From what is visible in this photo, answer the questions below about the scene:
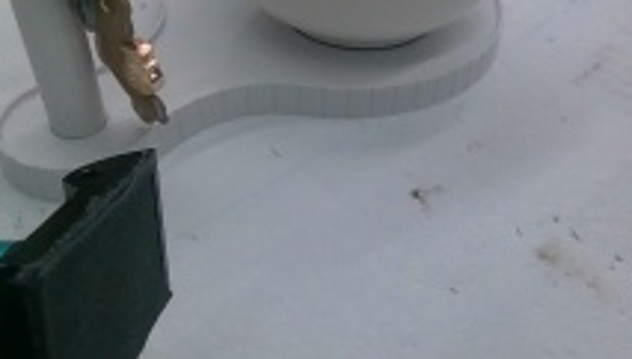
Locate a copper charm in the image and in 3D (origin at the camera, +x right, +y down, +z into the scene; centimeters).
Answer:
[120,48], at (-6.4, -4.3, 21.6)

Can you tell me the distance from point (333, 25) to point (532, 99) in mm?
100

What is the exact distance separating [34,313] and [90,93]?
0.178m

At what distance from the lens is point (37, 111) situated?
0.250 m

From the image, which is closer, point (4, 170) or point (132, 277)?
point (132, 277)

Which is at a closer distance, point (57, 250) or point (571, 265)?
point (57, 250)

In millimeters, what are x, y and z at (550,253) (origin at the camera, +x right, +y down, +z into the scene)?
(83, 26, 224)

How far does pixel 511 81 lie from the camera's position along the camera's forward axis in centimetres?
29.9

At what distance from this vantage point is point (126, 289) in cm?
9.1

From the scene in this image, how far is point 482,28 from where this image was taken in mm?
307

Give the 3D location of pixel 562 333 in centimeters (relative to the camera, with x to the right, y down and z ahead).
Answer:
(7.8, 4.9, 20.0)

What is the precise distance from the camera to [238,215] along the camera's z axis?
232 mm

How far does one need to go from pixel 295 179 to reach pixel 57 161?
0.277 ft

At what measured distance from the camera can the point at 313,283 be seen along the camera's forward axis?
211 mm

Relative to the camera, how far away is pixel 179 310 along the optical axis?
0.664 feet

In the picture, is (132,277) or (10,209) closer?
(132,277)

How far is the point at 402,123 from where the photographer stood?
10.75 inches

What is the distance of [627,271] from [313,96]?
0.138 m
